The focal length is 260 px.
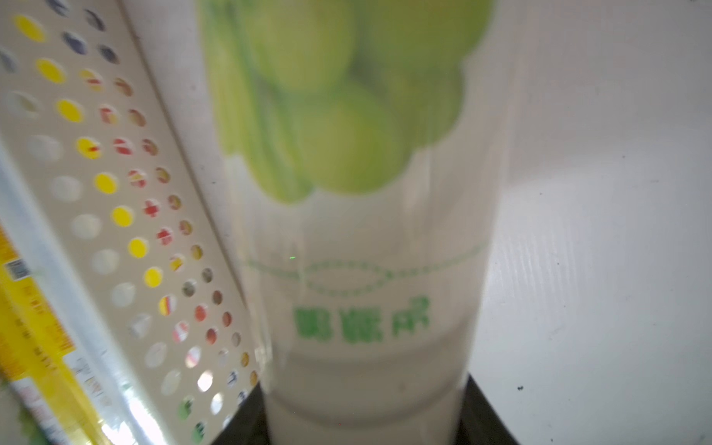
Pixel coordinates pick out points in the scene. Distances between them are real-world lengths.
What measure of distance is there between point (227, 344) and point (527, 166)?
0.202 metres

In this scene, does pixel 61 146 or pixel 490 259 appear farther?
pixel 490 259

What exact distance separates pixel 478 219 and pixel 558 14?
0.330 ft

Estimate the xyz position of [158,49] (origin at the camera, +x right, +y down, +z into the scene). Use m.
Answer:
(-0.109, -0.089, 0.143)

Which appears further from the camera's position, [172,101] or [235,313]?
[235,313]

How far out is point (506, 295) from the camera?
16.4 cm

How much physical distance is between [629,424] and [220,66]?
0.347m

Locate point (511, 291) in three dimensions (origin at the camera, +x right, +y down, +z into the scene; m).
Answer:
(0.098, 0.041, 0.163)

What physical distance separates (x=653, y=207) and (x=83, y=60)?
29.5 centimetres

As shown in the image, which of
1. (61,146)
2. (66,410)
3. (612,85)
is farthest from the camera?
(66,410)

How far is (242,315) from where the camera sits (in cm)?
17.9

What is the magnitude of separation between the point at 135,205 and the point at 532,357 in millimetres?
250

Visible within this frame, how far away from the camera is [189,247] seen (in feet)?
0.495

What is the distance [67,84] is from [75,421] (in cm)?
19.9

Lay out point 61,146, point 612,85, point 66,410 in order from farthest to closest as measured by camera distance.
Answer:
point 66,410 > point 612,85 > point 61,146

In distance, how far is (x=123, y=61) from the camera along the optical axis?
135 mm

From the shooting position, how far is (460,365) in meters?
0.176

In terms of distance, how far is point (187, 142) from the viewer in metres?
0.156

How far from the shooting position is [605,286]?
0.517ft

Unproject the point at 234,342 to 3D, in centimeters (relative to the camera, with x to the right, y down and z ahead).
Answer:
(-7.9, 7.2, 16.8)

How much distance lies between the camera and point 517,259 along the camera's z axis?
0.518 feet

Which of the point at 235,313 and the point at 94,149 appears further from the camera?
the point at 235,313

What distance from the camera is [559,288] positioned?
16.0cm
